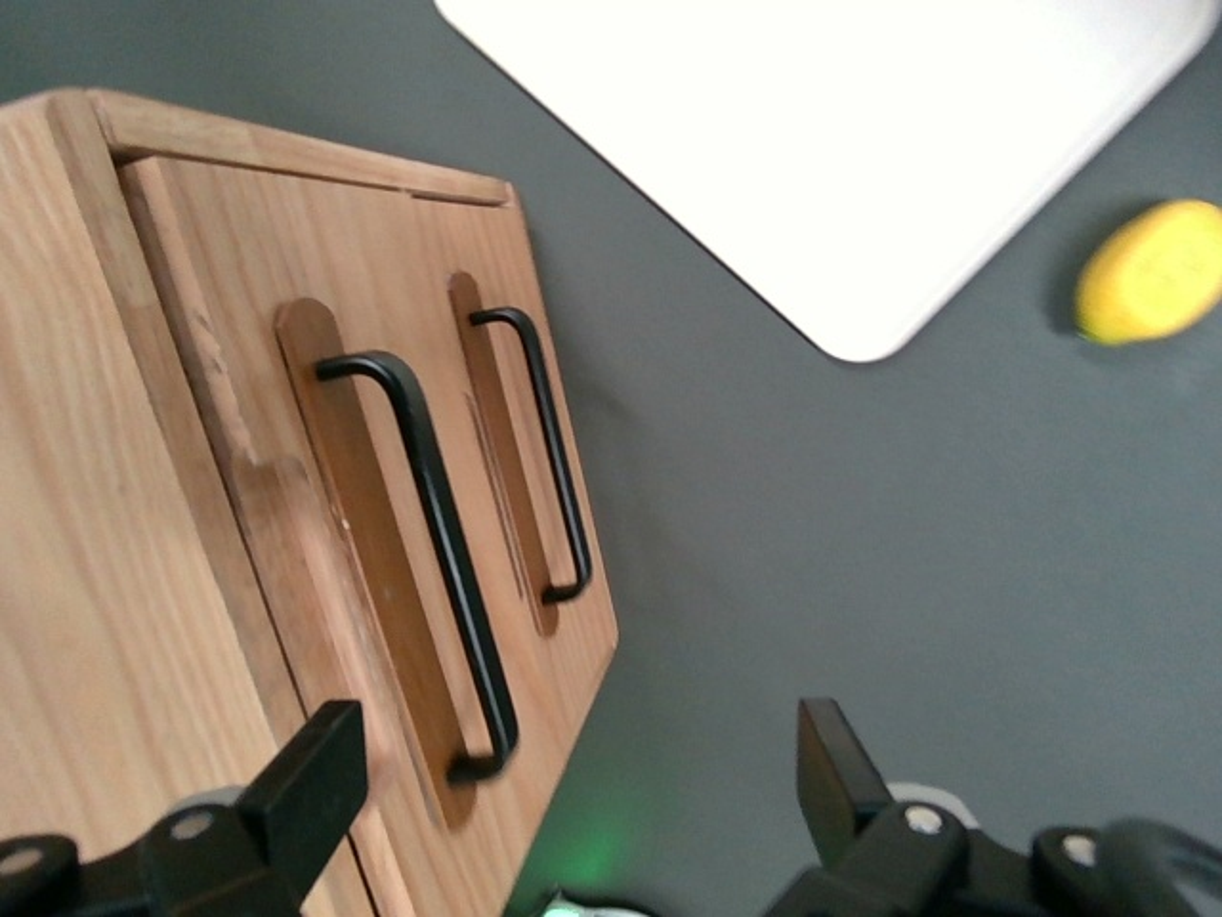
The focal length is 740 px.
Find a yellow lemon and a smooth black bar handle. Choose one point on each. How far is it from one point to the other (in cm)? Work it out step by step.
Yellow lemon: pixel (1152, 281), depth ≈ 39.2 cm
Smooth black bar handle: pixel (384, 367), depth ≈ 24.2 cm
Offset in the image plane ≈ 37.0 cm
Depth offset = 39.2 - 24.2 = 15.0 cm
Straight-line distance = √(offset in the image plane² + depth offset²) = √(37.0² + 15.0²) = 39.9 cm
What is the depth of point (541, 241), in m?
0.502
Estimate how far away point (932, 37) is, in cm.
41.4
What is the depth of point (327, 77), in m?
0.501
